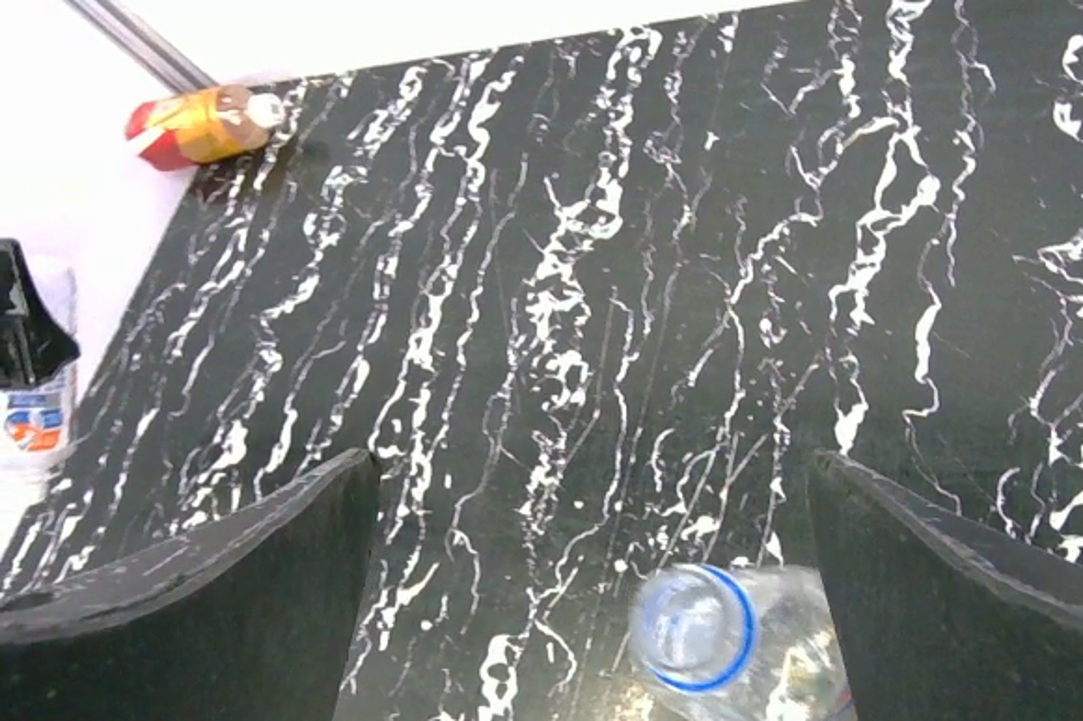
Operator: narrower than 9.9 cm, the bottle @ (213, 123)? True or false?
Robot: True
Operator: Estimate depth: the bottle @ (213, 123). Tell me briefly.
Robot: The bottle @ (213, 123) sits about 72.1 cm away.
